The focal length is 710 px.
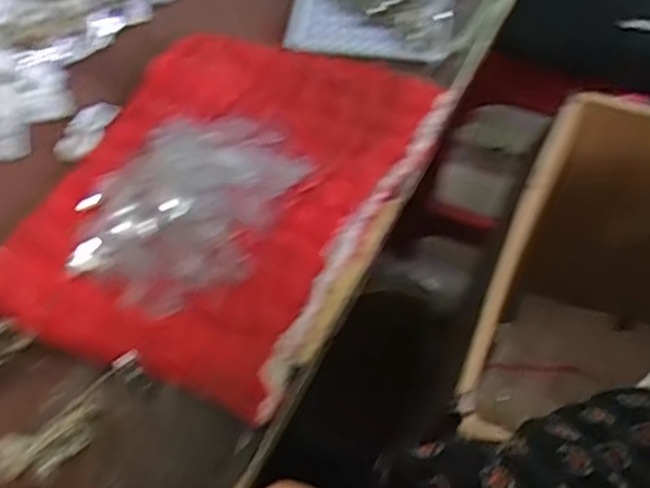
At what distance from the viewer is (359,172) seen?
0.520m

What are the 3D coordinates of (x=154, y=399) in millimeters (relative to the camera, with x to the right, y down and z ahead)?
(-100, 91, 415)

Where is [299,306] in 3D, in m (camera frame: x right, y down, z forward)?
(-0.016, 0.040, 0.458)

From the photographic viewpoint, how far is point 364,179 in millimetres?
515

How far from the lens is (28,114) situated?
0.556 m

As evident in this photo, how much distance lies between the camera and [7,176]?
21.01 inches

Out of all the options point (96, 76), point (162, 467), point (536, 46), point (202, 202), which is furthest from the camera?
point (536, 46)

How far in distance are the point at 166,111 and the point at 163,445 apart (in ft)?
0.865

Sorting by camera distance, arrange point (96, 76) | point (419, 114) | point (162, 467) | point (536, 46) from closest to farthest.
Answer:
point (162, 467)
point (419, 114)
point (96, 76)
point (536, 46)

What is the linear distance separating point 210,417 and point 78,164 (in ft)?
0.768

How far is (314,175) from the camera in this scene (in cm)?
51.6

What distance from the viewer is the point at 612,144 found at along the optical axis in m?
1.041

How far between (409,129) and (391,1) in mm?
160

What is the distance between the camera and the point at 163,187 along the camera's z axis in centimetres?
49.9

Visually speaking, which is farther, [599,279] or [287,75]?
[599,279]

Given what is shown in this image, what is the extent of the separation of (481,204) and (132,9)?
37.95 inches

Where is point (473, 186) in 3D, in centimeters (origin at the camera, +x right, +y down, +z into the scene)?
(29.8, -11.5, 144.3)

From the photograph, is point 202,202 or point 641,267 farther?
point 641,267

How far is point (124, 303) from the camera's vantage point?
452mm

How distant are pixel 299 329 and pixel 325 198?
10.4cm

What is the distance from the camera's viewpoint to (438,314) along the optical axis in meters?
1.287

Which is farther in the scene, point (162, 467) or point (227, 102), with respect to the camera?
point (227, 102)

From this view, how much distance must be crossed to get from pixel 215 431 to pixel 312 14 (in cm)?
39.0
